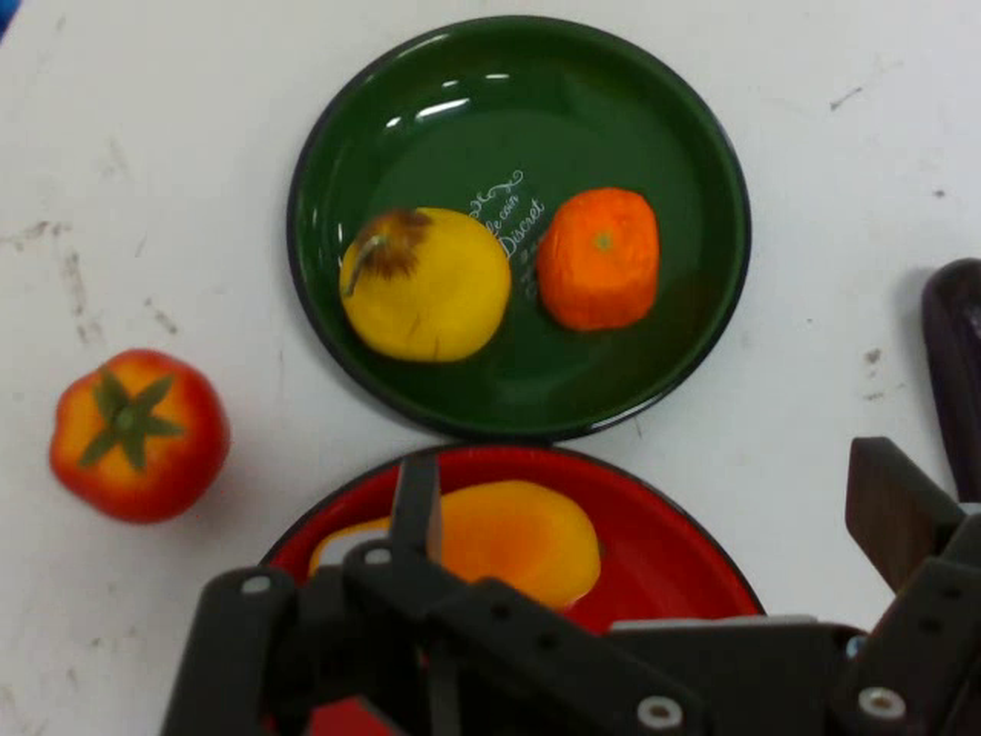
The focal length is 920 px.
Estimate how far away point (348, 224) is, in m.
0.468
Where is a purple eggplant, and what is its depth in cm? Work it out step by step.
Position in the image: (952, 292)
Edge pixels: (951, 264), (951, 466)
Apparent size = 466 - 264 = 202 px
True size ~ 9.5 cm
Distance = focal length * true size / apparent size = 920 * 9.5 / 202 = 43.3 cm
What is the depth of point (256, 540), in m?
0.430
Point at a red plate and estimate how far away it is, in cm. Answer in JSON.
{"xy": [666, 571], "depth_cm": 41.0}
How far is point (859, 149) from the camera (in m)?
0.488
